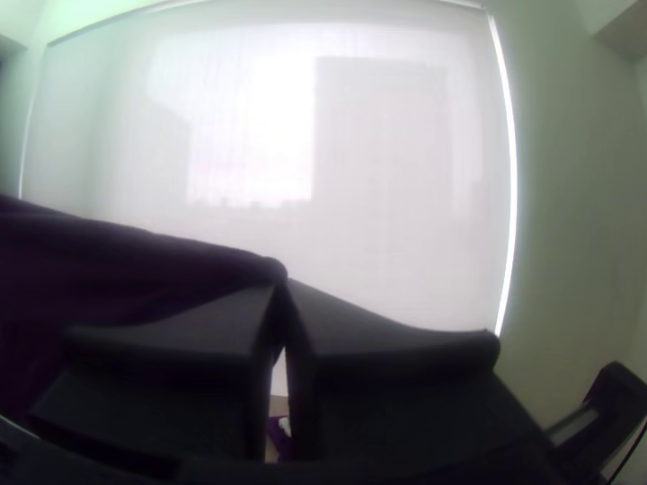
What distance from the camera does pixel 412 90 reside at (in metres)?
0.65

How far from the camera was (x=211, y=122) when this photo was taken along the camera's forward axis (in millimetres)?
684

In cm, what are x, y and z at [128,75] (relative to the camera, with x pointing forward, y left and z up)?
(68.7, 57.3, 49.0)

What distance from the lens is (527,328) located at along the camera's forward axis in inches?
26.21

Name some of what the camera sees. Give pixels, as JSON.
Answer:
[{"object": "shirt", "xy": [76, 270]}]

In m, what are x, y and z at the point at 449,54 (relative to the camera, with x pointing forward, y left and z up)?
(0.633, -0.341, 0.460)

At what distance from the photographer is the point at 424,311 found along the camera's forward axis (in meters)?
0.69

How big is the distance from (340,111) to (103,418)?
71.8cm

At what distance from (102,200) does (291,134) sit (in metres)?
0.58

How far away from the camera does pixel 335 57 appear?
0.65 metres

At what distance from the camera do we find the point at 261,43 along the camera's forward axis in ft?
2.17

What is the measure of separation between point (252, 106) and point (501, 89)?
64.7 centimetres

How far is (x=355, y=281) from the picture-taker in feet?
2.27

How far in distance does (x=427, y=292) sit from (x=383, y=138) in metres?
0.36

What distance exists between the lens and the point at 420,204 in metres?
0.67
